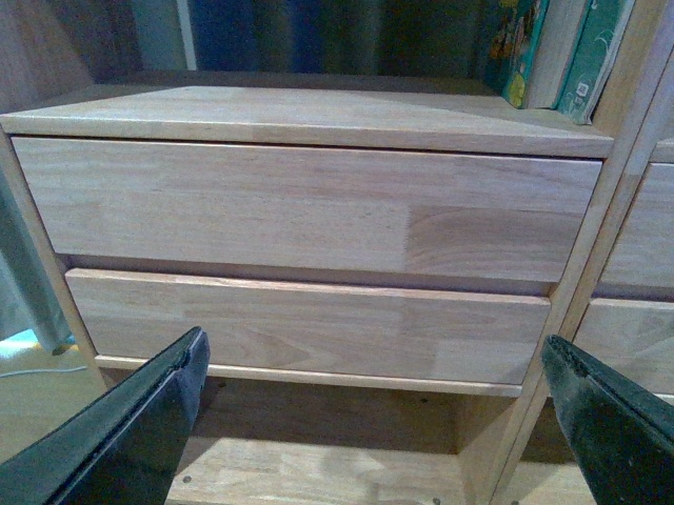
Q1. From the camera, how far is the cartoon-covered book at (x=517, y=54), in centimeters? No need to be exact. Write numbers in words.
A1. Forty-six centimetres.

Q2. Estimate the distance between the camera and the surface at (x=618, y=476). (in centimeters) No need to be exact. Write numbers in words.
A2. Eight centimetres.

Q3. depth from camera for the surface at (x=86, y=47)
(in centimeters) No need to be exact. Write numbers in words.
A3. Fifty-one centimetres.

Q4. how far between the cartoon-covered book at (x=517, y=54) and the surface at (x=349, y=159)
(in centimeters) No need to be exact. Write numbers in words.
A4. Twenty-four centimetres.

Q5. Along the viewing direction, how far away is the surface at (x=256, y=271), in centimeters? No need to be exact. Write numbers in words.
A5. Forty-seven centimetres.

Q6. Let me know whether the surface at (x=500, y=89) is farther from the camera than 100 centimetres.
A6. No.

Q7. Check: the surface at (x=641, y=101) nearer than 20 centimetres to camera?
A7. No.

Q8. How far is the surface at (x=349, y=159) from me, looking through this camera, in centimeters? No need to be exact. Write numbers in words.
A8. Thirty-eight centimetres.

